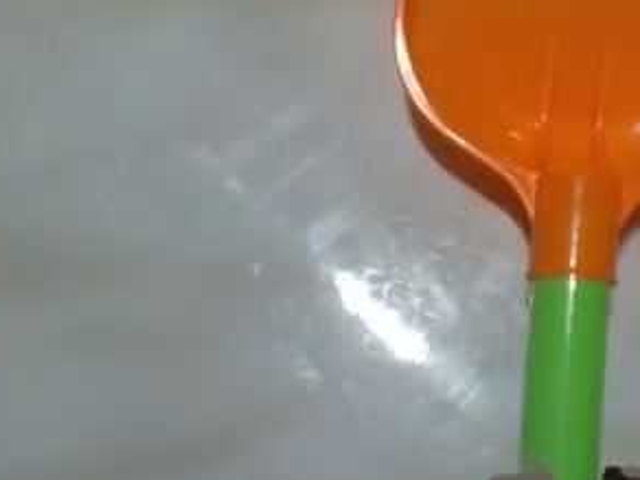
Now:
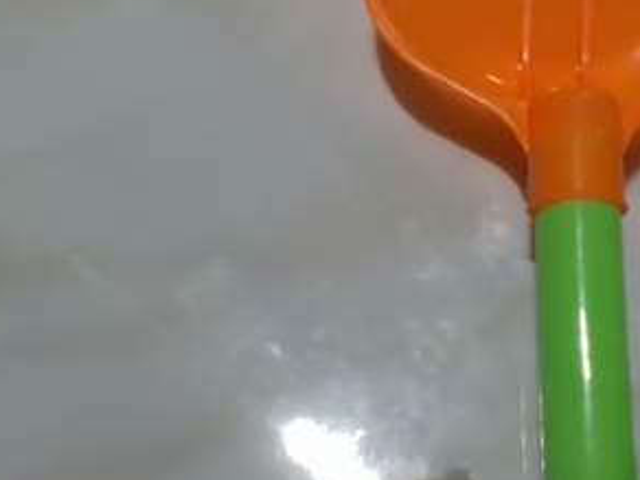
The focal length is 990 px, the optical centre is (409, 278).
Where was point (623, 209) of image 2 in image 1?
[612, 283]
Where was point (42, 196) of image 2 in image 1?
[90, 202]
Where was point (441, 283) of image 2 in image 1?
[445, 319]
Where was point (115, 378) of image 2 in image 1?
[146, 378]
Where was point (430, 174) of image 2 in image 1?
[445, 214]
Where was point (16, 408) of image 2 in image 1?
[58, 397]
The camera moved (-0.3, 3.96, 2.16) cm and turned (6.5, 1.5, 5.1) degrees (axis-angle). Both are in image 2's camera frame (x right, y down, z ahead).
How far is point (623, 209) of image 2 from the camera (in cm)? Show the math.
Same point in image 1: (612, 283)
Lens distortion: small
Without the rotation = (612, 283) rotated by (-6.5, -1.5, -5.1) degrees = (591, 378)
Disparity in y = 378 - 209 = 169 px
Pixels from centre = 378 - 278 = 100 px
Depth = (focal length * move down - pixels from centre * move ahead) / disparity = (990 * 3.96 - 100 * 2.16) / 169 = (3920.4 - 216) / 169 = 3704.4 / 169 = 21.9 cm
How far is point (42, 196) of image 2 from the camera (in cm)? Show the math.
Same point in image 1: (90, 202)
Lens distortion: small
Without the rotation = (90, 202) rotated by (-6.5, -1.5, -5.1) degrees = (61, 344)
Disparity in y = 344 - 196 = 148 px
Pixels from centre = 344 - 278 = 66 px
Depth = (focal length * move down - pixels from centre * move ahead) / disparity = (990 * 3.96 - 66 * 2.16) / 148 = (3920.4 - 142.56) / 148 = 3777.84 / 148 = 25.5 cm
